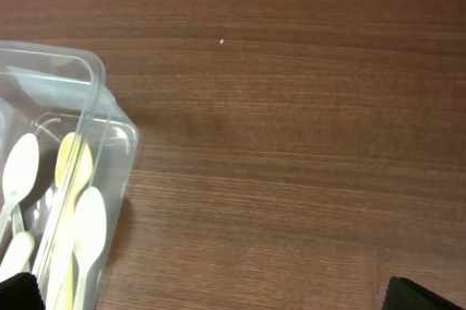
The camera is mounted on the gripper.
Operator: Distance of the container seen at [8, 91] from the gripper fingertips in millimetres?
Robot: 284
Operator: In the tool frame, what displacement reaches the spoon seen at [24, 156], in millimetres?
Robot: left: 163 / down: 51 / forward: 206
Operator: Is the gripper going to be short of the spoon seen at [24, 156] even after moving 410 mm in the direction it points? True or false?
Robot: false
